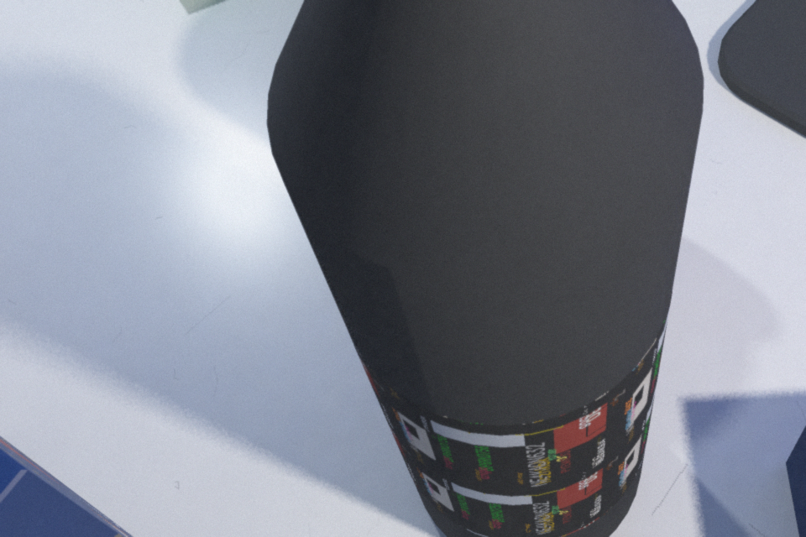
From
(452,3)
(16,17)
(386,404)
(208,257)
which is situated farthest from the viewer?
(16,17)

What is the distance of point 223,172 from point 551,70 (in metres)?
0.344

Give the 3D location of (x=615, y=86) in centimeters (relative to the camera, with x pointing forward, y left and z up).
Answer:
(18.8, -3.7, 3.1)

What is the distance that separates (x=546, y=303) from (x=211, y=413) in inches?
10.51

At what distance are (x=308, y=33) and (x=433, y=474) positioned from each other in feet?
0.558

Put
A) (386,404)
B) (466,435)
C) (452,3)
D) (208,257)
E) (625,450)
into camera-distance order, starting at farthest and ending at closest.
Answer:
(208,257)
(625,450)
(386,404)
(466,435)
(452,3)

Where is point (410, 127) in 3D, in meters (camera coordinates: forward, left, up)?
(0.186, -0.001, 0.024)

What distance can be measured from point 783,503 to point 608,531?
0.217 feet

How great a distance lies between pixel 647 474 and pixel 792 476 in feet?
0.169

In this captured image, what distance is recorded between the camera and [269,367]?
0.456 metres

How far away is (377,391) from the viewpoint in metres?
0.300

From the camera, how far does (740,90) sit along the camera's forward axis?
0.480m

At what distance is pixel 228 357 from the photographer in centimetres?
46.1

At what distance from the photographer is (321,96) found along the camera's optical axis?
0.643 ft

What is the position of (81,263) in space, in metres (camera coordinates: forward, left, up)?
(0.494, 0.145, 0.002)

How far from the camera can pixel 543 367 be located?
0.783ft

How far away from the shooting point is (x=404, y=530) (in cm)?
41.6

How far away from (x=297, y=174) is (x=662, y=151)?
0.225 ft

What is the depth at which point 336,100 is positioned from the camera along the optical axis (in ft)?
0.633

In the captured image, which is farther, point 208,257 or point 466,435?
point 208,257

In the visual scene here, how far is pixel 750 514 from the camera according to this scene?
1.316ft

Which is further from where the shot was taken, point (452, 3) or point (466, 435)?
point (466, 435)

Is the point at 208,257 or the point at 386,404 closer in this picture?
the point at 386,404
